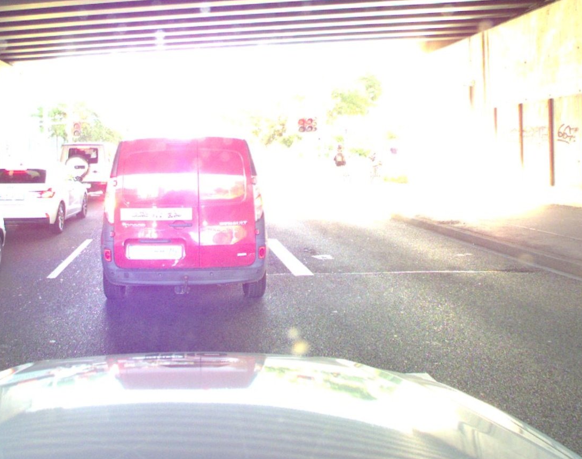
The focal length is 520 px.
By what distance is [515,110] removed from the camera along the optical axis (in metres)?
14.6

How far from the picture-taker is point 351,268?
24.2 ft

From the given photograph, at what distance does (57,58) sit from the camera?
17538mm

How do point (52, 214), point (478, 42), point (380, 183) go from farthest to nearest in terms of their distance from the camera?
1. point (380, 183)
2. point (478, 42)
3. point (52, 214)

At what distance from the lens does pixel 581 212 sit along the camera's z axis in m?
11.9

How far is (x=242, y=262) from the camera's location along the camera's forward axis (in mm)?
5316

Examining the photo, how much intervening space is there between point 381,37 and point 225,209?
15.2 m

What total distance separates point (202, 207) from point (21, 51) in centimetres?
1486

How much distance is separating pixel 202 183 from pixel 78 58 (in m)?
15.5

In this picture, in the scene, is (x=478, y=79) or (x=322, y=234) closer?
(x=322, y=234)

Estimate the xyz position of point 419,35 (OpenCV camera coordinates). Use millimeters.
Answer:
(4241, -6678, 18536)

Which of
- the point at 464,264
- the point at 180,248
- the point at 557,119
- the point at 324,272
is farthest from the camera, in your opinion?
the point at 557,119

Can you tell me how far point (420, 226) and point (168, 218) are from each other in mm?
7426

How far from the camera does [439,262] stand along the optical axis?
25.8ft

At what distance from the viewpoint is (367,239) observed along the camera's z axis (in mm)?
9783

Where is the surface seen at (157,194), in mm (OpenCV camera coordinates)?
(-1357, -333, 5013)

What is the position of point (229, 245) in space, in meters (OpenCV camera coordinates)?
(-0.66, 0.15, 5.26)

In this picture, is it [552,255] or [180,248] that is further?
[552,255]

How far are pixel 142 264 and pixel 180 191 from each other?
81cm

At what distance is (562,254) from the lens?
795cm

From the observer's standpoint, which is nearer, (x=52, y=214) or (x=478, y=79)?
(x=52, y=214)

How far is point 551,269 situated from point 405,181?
1388 centimetres

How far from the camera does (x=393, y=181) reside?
21.8 meters
